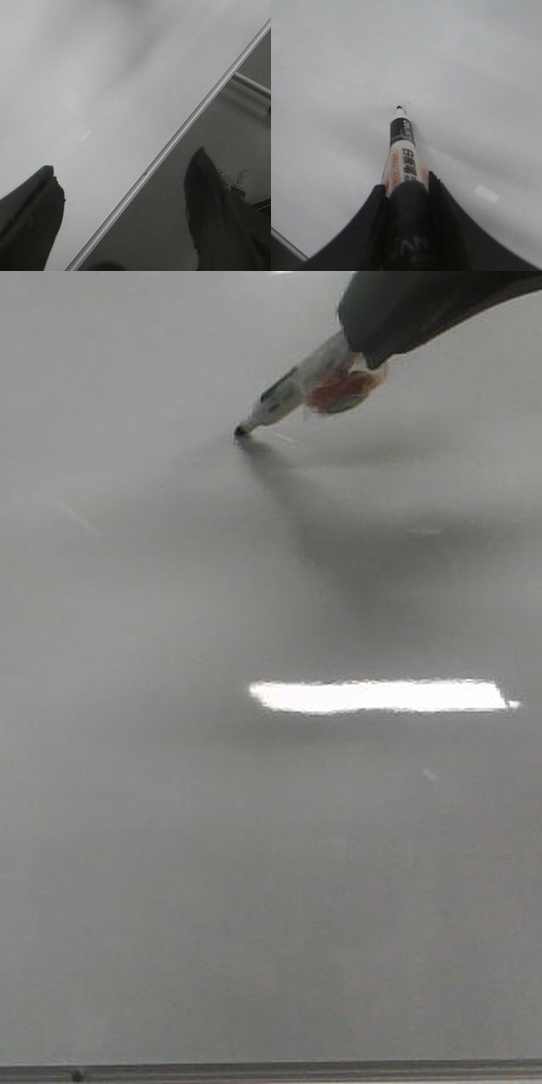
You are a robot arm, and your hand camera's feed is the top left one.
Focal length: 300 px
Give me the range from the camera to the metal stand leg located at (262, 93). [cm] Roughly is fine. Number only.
122
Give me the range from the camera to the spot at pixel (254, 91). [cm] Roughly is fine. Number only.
126
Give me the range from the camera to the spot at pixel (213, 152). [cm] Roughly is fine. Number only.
122
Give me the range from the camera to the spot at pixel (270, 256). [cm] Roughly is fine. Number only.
7
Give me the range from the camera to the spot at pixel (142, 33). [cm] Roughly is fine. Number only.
39
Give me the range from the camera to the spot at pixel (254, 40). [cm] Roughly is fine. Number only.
53
